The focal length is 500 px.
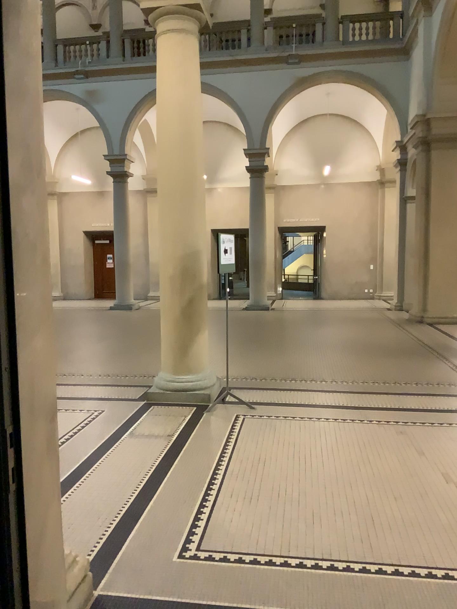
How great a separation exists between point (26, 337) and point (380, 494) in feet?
8.81

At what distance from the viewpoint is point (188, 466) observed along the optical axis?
3785 mm

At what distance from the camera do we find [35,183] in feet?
4.92

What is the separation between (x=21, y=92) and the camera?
54.1 inches

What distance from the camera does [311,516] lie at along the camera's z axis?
3035mm

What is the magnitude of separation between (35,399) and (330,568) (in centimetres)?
175

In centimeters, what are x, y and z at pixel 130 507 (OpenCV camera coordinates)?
(-61, 132, 318)

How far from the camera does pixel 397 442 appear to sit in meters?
4.20

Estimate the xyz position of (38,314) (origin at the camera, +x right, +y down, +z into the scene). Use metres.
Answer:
(-0.60, 0.05, 1.61)

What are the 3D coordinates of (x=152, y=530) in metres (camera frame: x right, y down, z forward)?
(-0.43, 1.34, 2.90)

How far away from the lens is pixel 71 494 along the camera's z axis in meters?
3.36

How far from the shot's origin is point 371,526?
2.93 metres

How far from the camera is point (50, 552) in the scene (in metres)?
1.76

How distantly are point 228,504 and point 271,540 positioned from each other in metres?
0.48

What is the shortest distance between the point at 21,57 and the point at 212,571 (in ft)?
7.79

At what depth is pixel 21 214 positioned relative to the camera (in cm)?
148
